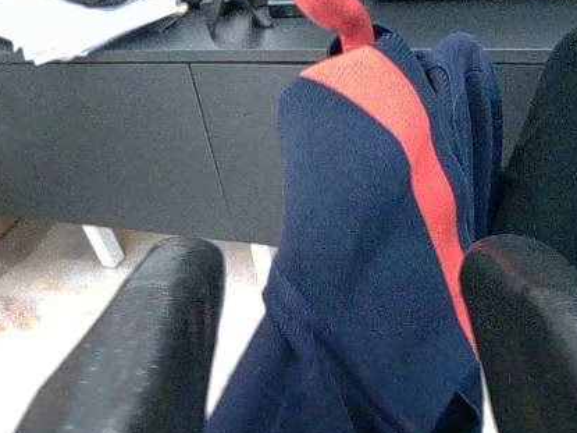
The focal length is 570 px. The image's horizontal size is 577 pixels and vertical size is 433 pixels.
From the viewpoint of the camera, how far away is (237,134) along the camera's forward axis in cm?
79.6

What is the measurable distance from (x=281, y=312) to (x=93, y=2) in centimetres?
81.9

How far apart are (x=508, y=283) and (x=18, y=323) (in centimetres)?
127.1

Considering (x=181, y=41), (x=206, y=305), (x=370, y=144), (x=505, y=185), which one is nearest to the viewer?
(x=206, y=305)

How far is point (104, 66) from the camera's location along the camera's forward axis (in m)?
0.797

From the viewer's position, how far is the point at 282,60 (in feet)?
2.304

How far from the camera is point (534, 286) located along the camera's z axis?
0.076 m

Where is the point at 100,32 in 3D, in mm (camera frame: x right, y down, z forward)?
(-260, -255, 784)

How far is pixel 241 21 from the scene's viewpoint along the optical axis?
2.583 feet

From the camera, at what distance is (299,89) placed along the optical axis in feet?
0.428

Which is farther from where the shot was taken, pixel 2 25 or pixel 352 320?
pixel 2 25

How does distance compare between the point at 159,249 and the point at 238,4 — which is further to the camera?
the point at 238,4

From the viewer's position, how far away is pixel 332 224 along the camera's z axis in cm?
12.2

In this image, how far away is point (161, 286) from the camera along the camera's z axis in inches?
2.95

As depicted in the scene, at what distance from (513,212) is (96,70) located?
26.41 inches

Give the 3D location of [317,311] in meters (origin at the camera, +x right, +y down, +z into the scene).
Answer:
(0.006, 0.020, 0.120)

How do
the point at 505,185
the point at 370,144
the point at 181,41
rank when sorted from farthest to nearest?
the point at 181,41 → the point at 505,185 → the point at 370,144

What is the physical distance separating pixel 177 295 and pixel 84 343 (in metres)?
0.013

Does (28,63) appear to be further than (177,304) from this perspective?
Yes

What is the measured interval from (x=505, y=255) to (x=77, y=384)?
0.065 metres

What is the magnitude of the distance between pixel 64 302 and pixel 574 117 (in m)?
1.160

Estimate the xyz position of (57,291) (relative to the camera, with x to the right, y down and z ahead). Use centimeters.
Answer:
(-50.9, 16.6, 124.3)

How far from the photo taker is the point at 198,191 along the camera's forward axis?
35.20 inches
